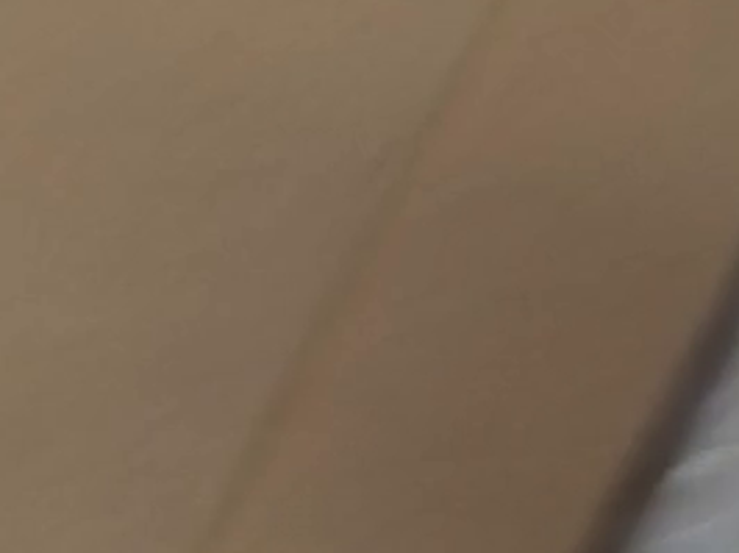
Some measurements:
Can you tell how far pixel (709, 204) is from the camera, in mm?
Its depth is about 184 mm.

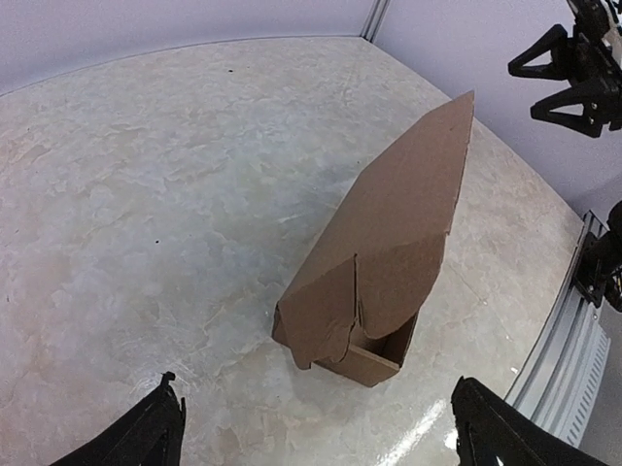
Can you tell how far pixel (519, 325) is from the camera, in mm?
Its depth is about 337 mm.

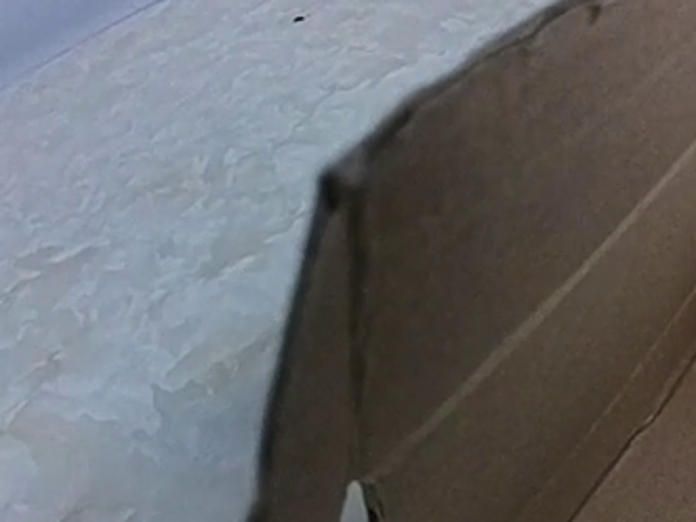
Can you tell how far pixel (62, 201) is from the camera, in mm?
Its depth is about 376 mm.

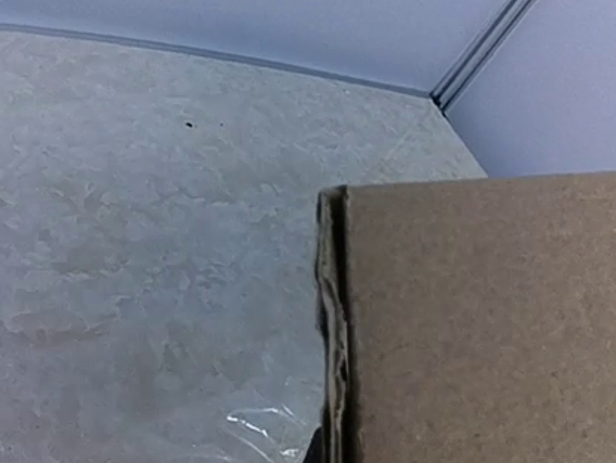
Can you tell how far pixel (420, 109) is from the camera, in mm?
Its depth is about 777 mm.

